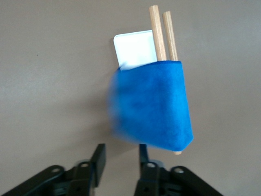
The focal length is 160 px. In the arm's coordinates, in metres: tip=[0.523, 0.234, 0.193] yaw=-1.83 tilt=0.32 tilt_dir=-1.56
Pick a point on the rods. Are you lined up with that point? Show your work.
Rods: pixel (156, 32)
Where the gripper would land: (100, 127)
Error right in the picture: about 0.072 m
Error up in the picture: about 0.163 m
Picture right, in the arm's axes = (cos(yaw), sin(yaw)) = (cos(-1.83), sin(-1.83)) = (-0.256, -0.967)
Picture up, in the arm's axes = (-sin(yaw), cos(yaw)) = (0.967, -0.256)
Move = error right * picture right + error up * picture up = 0.072 * (-0.256, -0.967) + 0.163 * (0.967, -0.256) = (0.139, -0.111) m
Goal = tip + move = (0.523, 0.234) + (0.139, -0.111) = (0.662, 0.123) m
Distance to move = sqrt(0.139^2 + (-0.111)^2) = 0.178 m
Lined up (within 0.02 m)? 0.178 >= 0.02, so no
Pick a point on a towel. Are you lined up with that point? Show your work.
Towel: pixel (153, 103)
Where the gripper would land: (100, 127)
Error right in the picture: about 0.072 m
Error up in the picture: about 0.054 m
Picture right, in the arm's axes = (cos(yaw), sin(yaw)) = (cos(-1.83), sin(-1.83)) = (-0.256, -0.967)
Picture up, in the arm's axes = (-sin(yaw), cos(yaw)) = (0.967, -0.256)
Move = error right * picture right + error up * picture up = 0.072 * (-0.256, -0.967) + 0.054 * (0.967, -0.256) = (0.034, -0.083) m
Goal = tip + move = (0.523, 0.234) + (0.034, -0.083) = (0.557, 0.151) m
Distance to move = sqrt(0.034^2 + (-0.083)^2) = 0.090 m
Lined up (within 0.02 m)? 0.090 >= 0.02, so no
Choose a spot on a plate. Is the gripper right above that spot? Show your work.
Plate: pixel (134, 48)
Where the gripper would land: (100, 127)
Error right in the picture: about 0.080 m
Error up in the picture: about 0.178 m
Picture right, in the arm's axes = (cos(yaw), sin(yaw)) = (cos(-1.83), sin(-1.83)) = (-0.256, -0.967)
Picture up, in the arm's axes = (-sin(yaw), cos(yaw)) = (0.967, -0.256)
Move = error right * picture right + error up * picture up = 0.080 * (-0.256, -0.967) + 0.178 * (0.967, -0.256) = (0.152, -0.123) m
Goal = tip + move = (0.523, 0.234) + (0.152, -0.123) = (0.675, 0.111) m
Distance to move = sqrt(0.152^2 + (-0.123)^2) = 0.196 m
Lined up (within 0.02 m)? 0.196 >= 0.02, so no
